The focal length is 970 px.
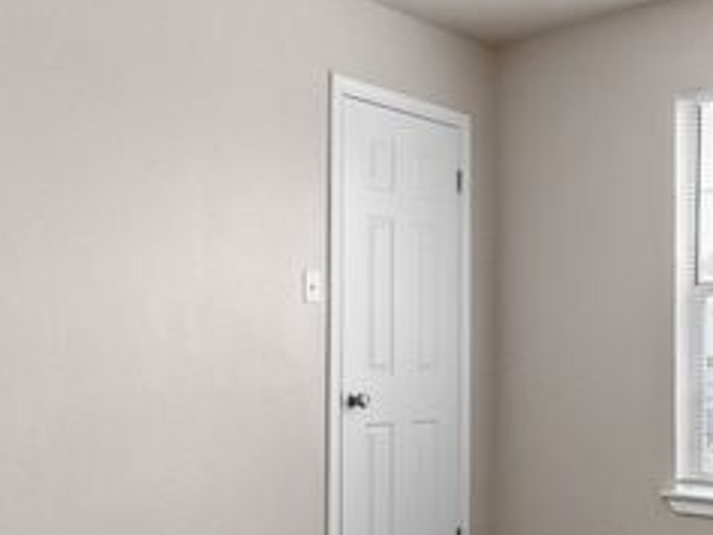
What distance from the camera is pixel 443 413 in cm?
417

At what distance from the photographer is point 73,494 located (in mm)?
3097

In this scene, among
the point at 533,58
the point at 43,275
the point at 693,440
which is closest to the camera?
the point at 43,275

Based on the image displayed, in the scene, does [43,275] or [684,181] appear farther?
[684,181]

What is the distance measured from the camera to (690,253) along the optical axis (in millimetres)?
3729

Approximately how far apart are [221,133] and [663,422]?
2.00 m

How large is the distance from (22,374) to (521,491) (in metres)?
2.19

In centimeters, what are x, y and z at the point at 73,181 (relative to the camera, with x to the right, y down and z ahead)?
(-84, -25, 319)

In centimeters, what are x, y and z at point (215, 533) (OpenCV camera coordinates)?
(-47, 92, 341)

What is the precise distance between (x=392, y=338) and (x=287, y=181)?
2.57 feet

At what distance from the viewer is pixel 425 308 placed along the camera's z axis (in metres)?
4.13

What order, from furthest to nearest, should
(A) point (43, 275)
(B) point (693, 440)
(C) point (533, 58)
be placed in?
(C) point (533, 58) → (B) point (693, 440) → (A) point (43, 275)

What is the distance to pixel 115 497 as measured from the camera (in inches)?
125

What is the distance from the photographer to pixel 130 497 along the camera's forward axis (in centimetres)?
321

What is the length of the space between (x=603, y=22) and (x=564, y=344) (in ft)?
4.53

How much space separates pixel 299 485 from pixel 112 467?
29.2 inches

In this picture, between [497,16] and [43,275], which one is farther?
[497,16]

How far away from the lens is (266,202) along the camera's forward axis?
144 inches

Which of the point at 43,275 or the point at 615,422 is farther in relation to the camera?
the point at 615,422

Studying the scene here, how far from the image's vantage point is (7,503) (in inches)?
117

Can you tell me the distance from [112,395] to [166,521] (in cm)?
46

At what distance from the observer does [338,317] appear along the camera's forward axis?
3.81 meters

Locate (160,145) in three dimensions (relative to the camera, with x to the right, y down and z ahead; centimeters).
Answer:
(-62, -39, 339)
